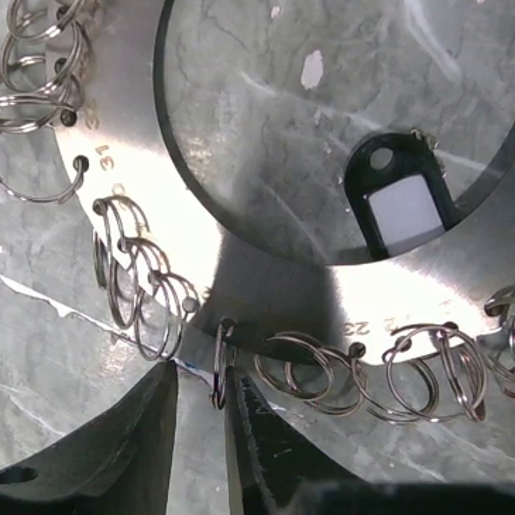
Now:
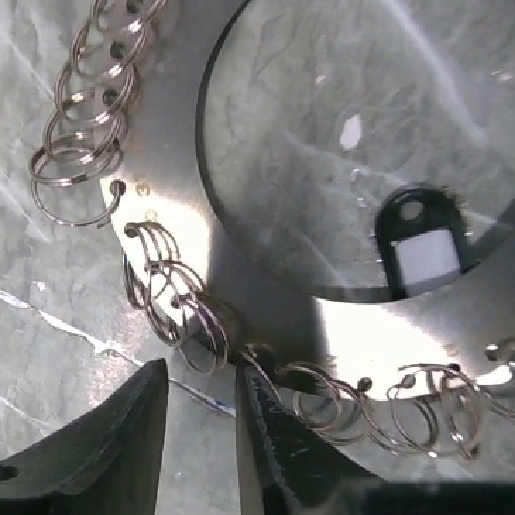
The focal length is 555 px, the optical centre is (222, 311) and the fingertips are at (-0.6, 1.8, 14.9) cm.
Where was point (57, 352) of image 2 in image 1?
[20, 316]
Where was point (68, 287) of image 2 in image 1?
[26, 249]
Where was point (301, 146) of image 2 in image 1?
[259, 87]
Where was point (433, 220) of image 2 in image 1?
[405, 167]
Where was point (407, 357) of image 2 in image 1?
[400, 318]
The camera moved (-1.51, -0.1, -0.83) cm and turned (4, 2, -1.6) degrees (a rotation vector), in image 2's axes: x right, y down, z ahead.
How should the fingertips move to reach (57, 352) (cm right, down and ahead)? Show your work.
Same point in image 1: (20, 316)
Lens distortion: small
Without the rotation = (20, 316) rotated by (-4, -2, 1.6) degrees = (-3, 349)
Shift in x = -3 - 57 = -60 px
Pixels from centre = -3 - 222 = -225 px
Depth = (focal length * move right - pixels from centre * move ahead) / shift = (555 * (-1.51) - (-225) * (-0.83)) / (-60) = (-838.05 - 186.75) / (-60) = -1024.8 / (-60) = 17.1 cm
Right of the camera = (x - centre x) * depth / focal length = (57 - 222) * 17.1 / 555 = -5.1 cm
Down from the camera = (y - centre y) * depth / focal length = (352 - 311) * 17.1 / 555 = 1.3 cm
Offset = (right, down, depth) - fingertips = (-5.1, 1.3, 17.1) - (-0.6, 1.8, 14.9) = (-4.5, -0.5, 2.2) cm
Would the fingertips close on that exact spot? no
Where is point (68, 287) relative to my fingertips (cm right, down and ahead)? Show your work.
Same point in image 1: (26, 249)
Lens distortion: small
Without the rotation = (26, 249) rotated by (-4, -2, 1.6) degrees = (6, 282)
Shift in x = 6 - 68 = -62 px
Pixels from centre = 6 - 222 = -216 px
Depth = (focal length * move right - pixels from centre * move ahead) / shift = (555 * (-1.51) - (-216) * (-0.83)) / (-62) = (-838.05 - 179.28) / (-62) = -1017.33 / (-62) = 16.4 cm
Right of the camera = (x - centre x) * depth / focal length = (68 - 222) * 16.4 / 555 = -4.6 cm
Down from the camera = (y - centre y) * depth / focal length = (287 - 311) * 16.4 / 555 = -0.7 cm
Offset = (right, down, depth) - fingertips = (-4.6, -0.7, 16.4) - (-0.6, 1.8, 14.9) = (-4.0, -2.5, 1.5) cm
Would the fingertips close on that exact spot? no
